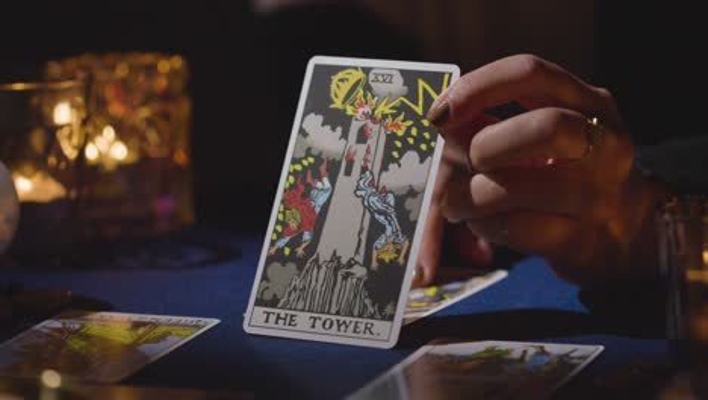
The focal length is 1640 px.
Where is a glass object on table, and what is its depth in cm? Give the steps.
Location: (133, 144)
Edges: (127, 53), (141, 237)
Apparent size = √((141 − 127)² + (237 − 53)²) = 185 px
Physical size ≈ 9.7 cm
Distance from the camera = focal length × physical size / apparent size = 1640 × 9.7 / 185 = 86.0 cm
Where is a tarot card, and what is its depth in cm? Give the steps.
Location: (350, 202)
Edges: (313, 338), (389, 62)
Apparent size = √((389 − 313)² + (338 − 62)²) = 286 px
Physical size ≈ 11.6 cm
Distance from the camera = focal length × physical size / apparent size = 1640 × 11.6 / 286 = 66.5 cm
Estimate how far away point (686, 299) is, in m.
0.599
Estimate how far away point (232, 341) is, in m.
0.652
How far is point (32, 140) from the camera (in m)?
0.818
